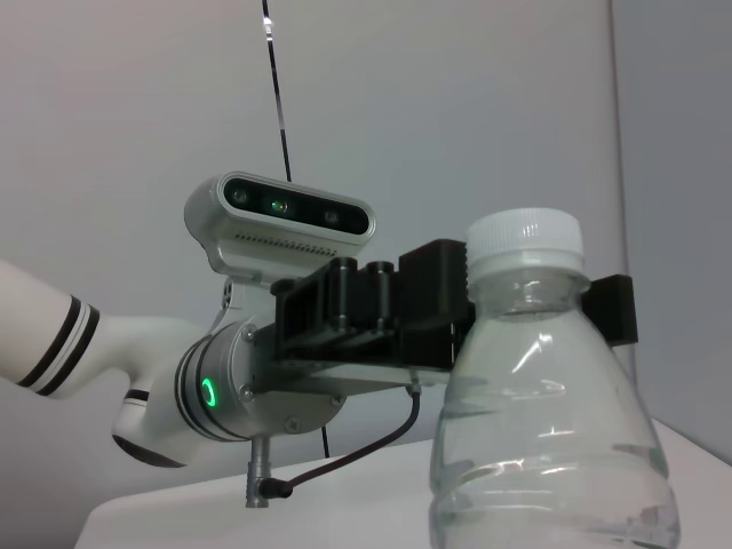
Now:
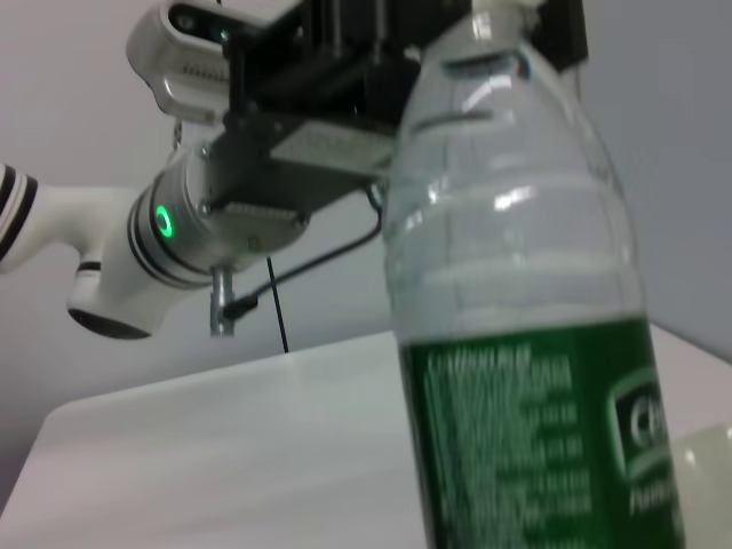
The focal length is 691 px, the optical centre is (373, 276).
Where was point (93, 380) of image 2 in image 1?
[131, 482]
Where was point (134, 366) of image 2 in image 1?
[172, 470]
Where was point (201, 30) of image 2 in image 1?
[255, 202]
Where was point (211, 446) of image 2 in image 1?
out of view
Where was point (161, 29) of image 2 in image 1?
[216, 203]
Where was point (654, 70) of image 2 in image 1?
[695, 203]
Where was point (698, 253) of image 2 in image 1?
out of view
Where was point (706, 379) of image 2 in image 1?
out of view
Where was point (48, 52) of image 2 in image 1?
[117, 170]
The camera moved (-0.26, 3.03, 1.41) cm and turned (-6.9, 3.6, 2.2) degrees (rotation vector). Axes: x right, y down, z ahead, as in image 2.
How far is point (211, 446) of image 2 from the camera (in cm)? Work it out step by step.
Match in image 1: out of view, so can't triangulate
Depth ≈ 57.1 cm
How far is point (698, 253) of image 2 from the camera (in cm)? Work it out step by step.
Match in image 1: out of view, so can't triangulate
Depth ≈ 62.6 cm
